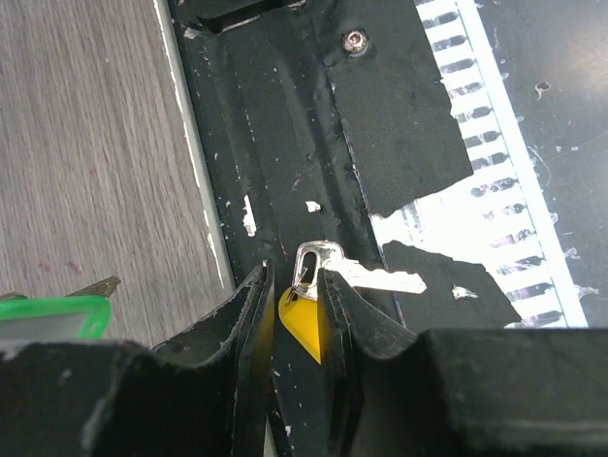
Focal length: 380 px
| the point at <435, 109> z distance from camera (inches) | 6.2 |
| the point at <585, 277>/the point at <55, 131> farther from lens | point at <55, 131> |
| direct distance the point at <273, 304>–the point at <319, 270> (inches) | 1.0 |
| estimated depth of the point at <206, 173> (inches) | 6.8 |
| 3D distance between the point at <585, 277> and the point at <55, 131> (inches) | 9.5 |
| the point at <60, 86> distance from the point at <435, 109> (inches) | 7.0 |
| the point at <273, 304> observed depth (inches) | 6.0 |
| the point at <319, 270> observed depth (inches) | 5.6 |
